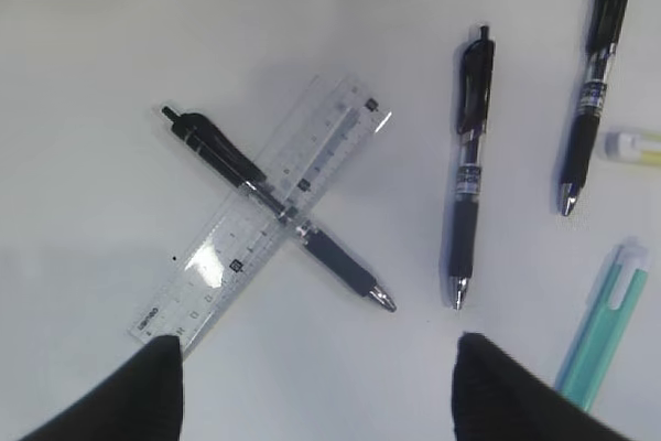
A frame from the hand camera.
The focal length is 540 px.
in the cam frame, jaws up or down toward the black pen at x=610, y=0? up
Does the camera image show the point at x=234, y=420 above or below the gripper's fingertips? below
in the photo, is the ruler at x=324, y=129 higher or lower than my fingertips higher
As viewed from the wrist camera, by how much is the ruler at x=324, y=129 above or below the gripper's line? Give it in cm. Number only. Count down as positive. -2.3
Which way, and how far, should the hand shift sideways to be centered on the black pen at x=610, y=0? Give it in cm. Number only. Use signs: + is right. +15.9
